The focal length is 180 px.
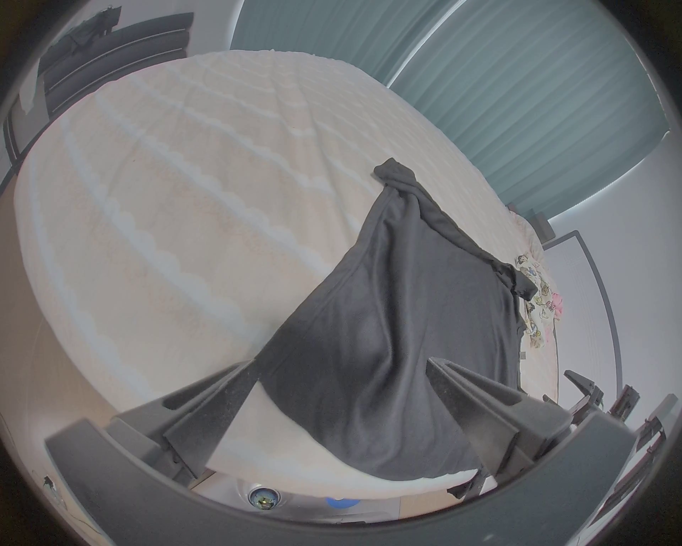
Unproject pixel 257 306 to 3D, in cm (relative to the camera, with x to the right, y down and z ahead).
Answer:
(-5.9, 2.4, 12.3)

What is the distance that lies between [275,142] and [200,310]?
7.98 inches

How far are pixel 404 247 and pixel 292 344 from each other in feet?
0.512

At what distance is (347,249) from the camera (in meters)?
0.175

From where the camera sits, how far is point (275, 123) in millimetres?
200

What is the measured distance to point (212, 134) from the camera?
15.2 cm

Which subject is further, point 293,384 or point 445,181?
point 445,181

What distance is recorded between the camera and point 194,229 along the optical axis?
4.62 inches

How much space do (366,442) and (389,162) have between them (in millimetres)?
339

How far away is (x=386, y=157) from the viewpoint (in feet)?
0.980

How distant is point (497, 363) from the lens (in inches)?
9.43

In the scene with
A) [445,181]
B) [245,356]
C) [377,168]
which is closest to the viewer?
[245,356]

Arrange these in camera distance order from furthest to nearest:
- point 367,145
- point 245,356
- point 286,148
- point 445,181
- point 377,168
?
point 445,181 > point 367,145 > point 377,168 > point 286,148 > point 245,356

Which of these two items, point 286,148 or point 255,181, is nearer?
point 255,181

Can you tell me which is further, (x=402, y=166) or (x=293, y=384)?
(x=402, y=166)

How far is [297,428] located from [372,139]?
16.75 inches

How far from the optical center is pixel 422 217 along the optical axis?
0.871 feet

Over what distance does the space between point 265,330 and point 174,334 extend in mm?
63

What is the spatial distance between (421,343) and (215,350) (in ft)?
0.581

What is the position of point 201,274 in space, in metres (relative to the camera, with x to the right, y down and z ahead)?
(-0.099, 0.002, 0.111)

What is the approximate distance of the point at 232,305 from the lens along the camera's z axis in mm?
115

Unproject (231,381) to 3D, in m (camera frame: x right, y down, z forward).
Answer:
(-0.048, 0.048, 0.066)

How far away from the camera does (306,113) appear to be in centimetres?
23.7
